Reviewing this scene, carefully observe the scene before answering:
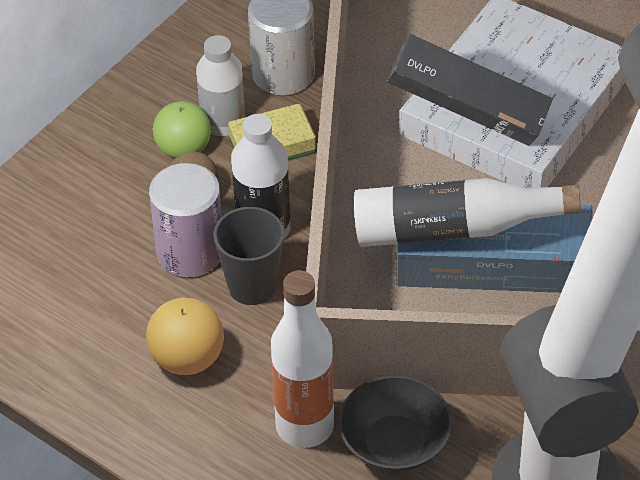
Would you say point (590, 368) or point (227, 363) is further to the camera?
point (227, 363)

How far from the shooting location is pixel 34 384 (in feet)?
7.639

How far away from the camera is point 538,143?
2.470 meters

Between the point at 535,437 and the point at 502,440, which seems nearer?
the point at 535,437

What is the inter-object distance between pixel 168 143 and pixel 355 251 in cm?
24.7

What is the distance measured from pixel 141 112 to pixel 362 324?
483 millimetres

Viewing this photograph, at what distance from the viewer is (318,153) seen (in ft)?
7.765

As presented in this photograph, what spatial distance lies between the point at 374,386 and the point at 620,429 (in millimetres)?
309

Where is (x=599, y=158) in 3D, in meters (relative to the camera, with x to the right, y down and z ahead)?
(0.314, -0.092, 2.511)

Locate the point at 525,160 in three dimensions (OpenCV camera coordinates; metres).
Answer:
(0.226, -0.087, 2.455)

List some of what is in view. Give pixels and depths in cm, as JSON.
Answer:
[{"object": "bottle", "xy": [261, 170], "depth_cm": 235.0}, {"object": "can", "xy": [282, 45], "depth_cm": 251.9}]

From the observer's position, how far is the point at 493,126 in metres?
2.454

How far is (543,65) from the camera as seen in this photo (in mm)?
2547

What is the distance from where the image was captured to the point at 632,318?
196.7cm

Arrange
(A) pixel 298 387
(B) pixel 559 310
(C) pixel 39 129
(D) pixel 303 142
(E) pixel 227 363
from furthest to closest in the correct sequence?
(C) pixel 39 129 → (D) pixel 303 142 → (E) pixel 227 363 → (A) pixel 298 387 → (B) pixel 559 310

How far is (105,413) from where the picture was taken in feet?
7.556

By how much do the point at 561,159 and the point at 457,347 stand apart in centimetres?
33.6

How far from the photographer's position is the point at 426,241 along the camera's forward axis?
7.636ft
